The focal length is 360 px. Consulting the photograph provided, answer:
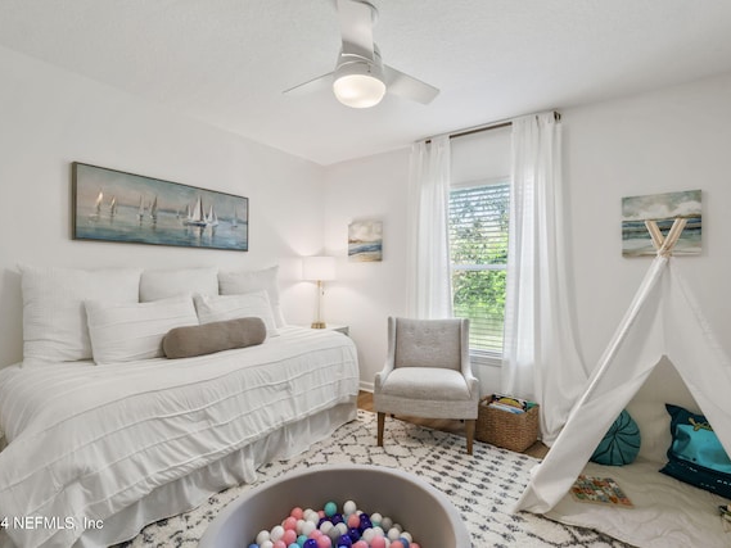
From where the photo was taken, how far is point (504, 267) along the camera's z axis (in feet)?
10.5

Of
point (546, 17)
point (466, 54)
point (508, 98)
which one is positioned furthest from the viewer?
point (508, 98)

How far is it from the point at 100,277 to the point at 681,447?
12.5 ft

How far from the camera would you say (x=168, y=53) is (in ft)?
7.17

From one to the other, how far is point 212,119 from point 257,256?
4.17ft

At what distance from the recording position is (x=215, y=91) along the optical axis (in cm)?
264

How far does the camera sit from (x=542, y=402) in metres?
2.83

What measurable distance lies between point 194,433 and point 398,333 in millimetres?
1750

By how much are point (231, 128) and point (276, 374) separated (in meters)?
2.26

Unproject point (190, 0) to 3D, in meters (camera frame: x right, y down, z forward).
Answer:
(-0.83, -1.31, 1.76)

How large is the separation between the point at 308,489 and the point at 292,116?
8.83 ft

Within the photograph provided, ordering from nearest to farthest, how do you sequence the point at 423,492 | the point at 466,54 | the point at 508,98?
1. the point at 423,492
2. the point at 466,54
3. the point at 508,98

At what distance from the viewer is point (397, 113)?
9.74 feet

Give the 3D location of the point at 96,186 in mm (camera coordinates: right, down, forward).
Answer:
(-1850, -602, 2556)

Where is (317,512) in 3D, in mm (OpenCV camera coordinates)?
(-198, 1003, 1535)

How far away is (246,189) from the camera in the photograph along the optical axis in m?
3.56

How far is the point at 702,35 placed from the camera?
1.93 m

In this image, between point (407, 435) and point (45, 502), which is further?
point (407, 435)

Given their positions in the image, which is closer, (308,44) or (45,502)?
(45,502)

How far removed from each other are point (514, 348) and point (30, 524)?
299cm

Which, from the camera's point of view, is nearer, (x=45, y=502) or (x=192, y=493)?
(x=45, y=502)

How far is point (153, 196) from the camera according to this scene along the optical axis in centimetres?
286

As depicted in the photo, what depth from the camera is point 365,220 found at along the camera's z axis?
4.04 metres
